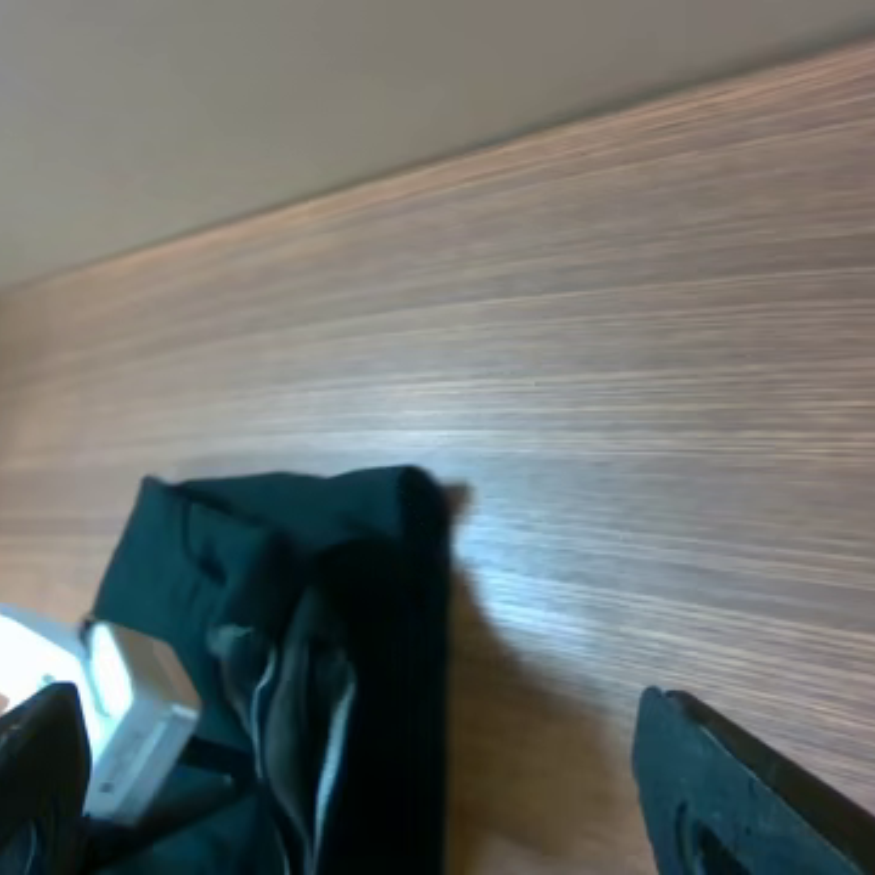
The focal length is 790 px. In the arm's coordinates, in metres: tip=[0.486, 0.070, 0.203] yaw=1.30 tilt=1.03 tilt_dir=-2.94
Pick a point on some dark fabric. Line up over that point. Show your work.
Dark fabric: pixel (297, 538)
Spot straight below the gripper: (783, 779)
Gap right in the image ≈ -0.197 m
Gap up in the image ≈ 0.112 m
Image right, in the arm's axes = (cos(yaw), sin(yaw)) = (cos(1.30), sin(1.30)) = (0.267, 0.964)
Image up, in the arm's axes = (-sin(yaw), cos(yaw)) = (-0.964, 0.267)
Move = gap right * image right + gap up * image up = -0.197 * (0.267, 0.964) + 0.112 * (-0.964, 0.267) = (-0.161, -0.160) m
Goal = tip + move = (0.486, 0.070) + (-0.161, -0.160) = (0.325, -0.090) m
Length of the move = sqrt((-0.161)^2 + (-0.160)^2) = 0.227 m
Lined up to begin with (within 0.02 m)? 0.227 >= 0.02, so no
